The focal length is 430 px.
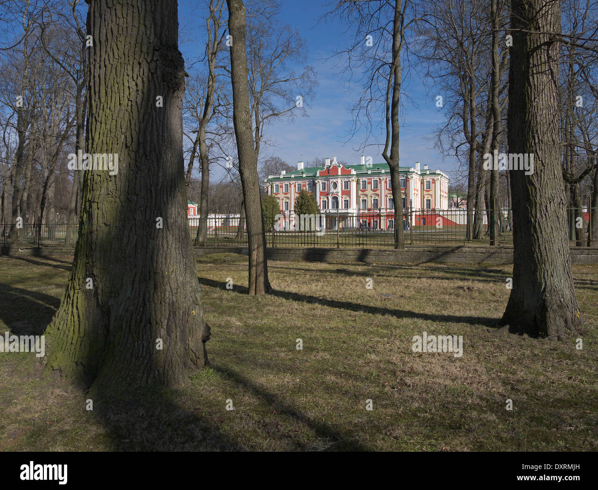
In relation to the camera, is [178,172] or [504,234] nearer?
[178,172]

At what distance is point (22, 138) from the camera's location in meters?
23.1

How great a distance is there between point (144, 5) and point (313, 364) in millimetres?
4002

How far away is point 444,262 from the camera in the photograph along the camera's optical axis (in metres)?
14.6

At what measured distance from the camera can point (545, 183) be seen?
569 cm

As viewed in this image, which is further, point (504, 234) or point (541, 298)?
point (504, 234)

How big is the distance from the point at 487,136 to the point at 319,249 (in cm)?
1078

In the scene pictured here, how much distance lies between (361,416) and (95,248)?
9.36 ft

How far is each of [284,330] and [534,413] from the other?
3558mm

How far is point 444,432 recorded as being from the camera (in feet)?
10.6

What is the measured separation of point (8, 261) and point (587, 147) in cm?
2185

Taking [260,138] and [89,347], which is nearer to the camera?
[89,347]

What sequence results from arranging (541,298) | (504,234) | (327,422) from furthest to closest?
1. (504,234)
2. (541,298)
3. (327,422)

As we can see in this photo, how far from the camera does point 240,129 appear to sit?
912cm

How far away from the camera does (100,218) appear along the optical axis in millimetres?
4090

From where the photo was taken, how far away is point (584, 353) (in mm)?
4984

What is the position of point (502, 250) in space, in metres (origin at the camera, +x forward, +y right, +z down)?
(13.94, 6.56, 0.19)

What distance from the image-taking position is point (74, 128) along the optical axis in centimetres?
2716

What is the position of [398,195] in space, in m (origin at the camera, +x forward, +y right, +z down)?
(16.38, 3.76, -1.87)

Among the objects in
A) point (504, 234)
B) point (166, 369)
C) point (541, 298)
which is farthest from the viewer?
point (504, 234)

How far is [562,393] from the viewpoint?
3.94 m

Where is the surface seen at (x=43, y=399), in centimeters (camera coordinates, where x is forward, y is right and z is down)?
(378, -223, 135)

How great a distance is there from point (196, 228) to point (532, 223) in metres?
17.8
